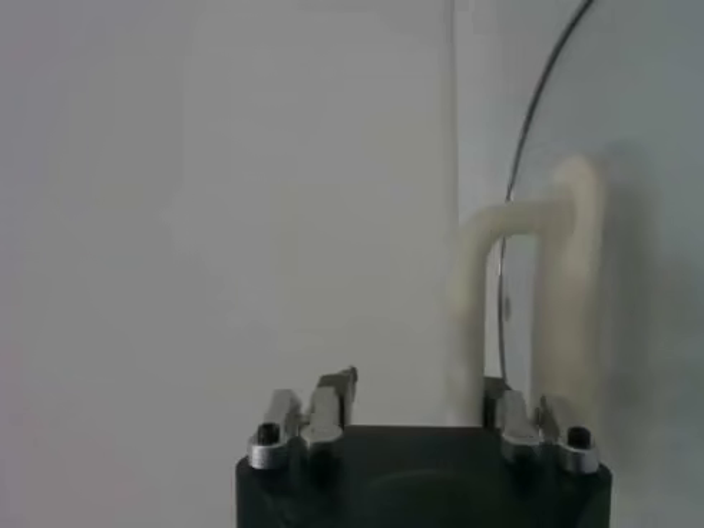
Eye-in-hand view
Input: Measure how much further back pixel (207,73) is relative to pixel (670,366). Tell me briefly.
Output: The gap is 0.289 meters.
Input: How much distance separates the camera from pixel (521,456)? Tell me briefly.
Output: Estimated at 0.143 meters.
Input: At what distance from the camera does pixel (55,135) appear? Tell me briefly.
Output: 0.467 meters, roughly.
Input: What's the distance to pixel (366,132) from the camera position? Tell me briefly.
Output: It's 0.448 meters away.
